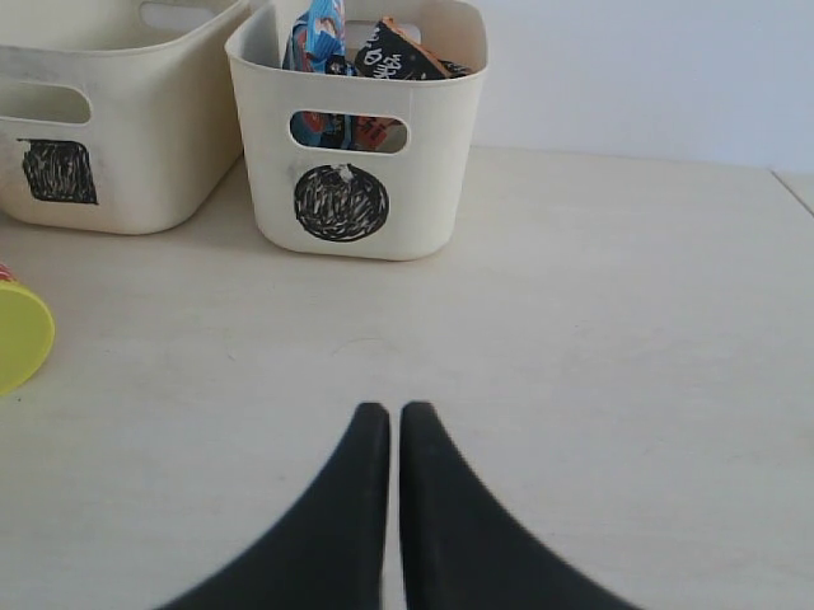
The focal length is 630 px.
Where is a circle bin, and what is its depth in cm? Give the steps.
Pixel: (416, 181)
Opposite edges: (242, 130), (472, 130)
Apparent size = 472 - 242 = 230 px
Actual size ≈ 15.6 cm
Distance from the camera = focal length · actual size / apparent size = 630 · 15.6 / 230 = 42.7 cm
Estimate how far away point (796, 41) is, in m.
0.574
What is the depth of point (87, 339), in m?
0.389
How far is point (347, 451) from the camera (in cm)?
9.5
